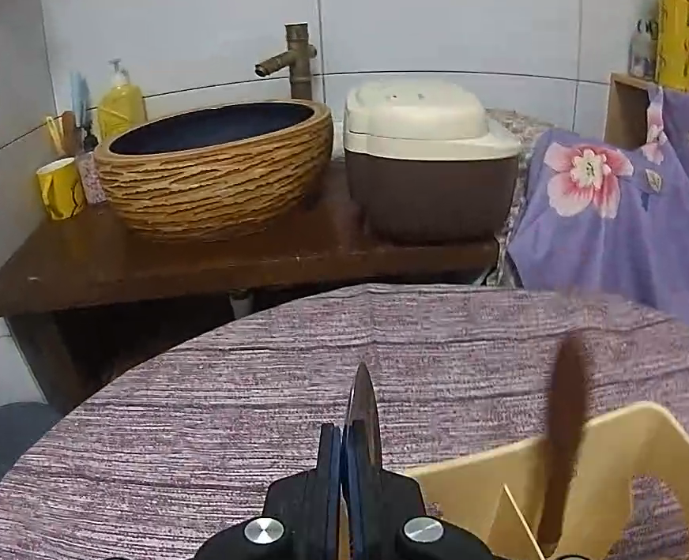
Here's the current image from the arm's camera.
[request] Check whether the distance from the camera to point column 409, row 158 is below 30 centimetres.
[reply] no
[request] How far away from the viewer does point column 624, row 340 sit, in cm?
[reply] 42.6
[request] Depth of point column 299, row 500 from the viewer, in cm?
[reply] 8.9
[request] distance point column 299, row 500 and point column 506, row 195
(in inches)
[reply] 23.3
